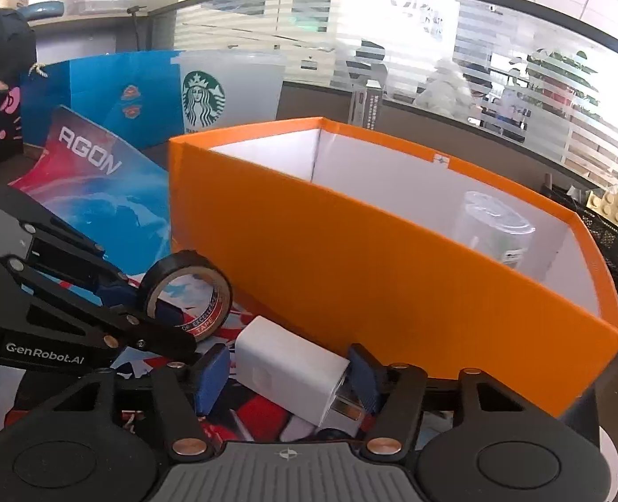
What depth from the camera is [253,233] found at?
18.5 cm

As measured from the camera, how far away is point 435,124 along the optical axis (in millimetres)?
444

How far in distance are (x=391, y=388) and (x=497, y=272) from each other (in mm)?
63

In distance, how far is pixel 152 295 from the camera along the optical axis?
15.9 centimetres

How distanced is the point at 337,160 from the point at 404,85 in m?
0.223

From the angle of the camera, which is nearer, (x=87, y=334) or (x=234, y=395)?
(x=87, y=334)

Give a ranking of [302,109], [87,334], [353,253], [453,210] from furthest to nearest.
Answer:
1. [302,109]
2. [453,210]
3. [353,253]
4. [87,334]

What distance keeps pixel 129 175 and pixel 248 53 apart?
0.780ft

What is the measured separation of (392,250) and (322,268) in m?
0.040

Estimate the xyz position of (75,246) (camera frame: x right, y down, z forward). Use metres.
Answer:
(-0.136, -0.005, 0.158)

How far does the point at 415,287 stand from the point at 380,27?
19.16 inches

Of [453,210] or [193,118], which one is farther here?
[193,118]

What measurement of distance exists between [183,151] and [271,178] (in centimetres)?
8.2

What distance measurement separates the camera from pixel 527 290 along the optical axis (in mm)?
107

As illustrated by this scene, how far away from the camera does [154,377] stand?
0.259 feet

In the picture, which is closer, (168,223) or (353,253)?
(353,253)

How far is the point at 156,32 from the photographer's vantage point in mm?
765

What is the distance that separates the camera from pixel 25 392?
0.417 ft

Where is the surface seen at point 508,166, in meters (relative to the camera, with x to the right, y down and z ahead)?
(0.282, -0.122, 0.396)

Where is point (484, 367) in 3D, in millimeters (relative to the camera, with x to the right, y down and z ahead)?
(80, 50, 127)

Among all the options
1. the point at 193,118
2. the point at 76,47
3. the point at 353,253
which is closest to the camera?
the point at 353,253

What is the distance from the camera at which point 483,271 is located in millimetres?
116

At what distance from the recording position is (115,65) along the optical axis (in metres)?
0.417
